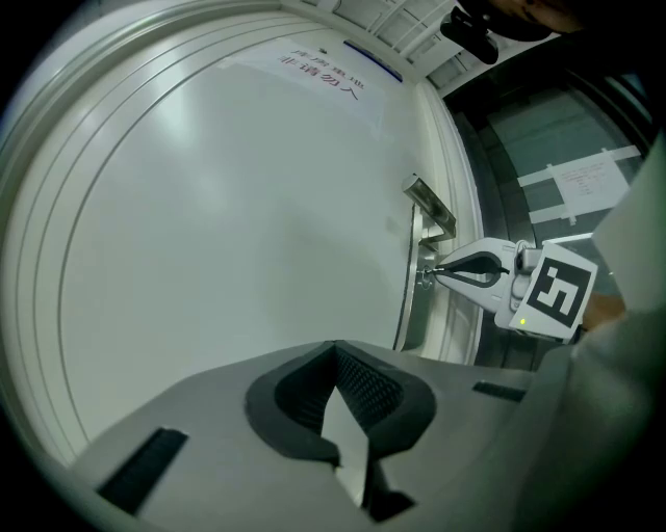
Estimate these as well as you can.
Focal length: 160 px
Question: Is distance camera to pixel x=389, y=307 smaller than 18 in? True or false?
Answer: true

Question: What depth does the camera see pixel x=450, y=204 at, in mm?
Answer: about 281 mm

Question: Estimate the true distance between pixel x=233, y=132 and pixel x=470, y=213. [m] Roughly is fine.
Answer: about 0.48 m

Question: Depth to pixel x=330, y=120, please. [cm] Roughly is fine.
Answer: about 19 cm

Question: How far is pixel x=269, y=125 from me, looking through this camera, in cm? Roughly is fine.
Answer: about 15 cm

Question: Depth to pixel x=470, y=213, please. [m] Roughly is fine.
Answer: about 0.30 m

